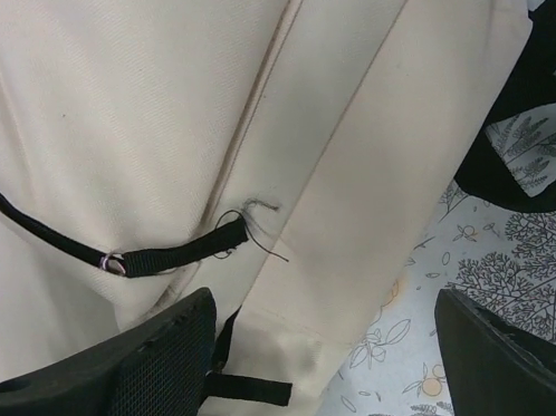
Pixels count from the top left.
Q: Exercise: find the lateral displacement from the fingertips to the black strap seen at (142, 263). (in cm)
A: left 6.9 centimetres
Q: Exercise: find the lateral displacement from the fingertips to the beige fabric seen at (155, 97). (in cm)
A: left 6.1 centimetres
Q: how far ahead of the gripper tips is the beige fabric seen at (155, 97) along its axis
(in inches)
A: 2.7 inches
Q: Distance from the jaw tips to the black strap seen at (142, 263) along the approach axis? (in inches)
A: 1.1 inches
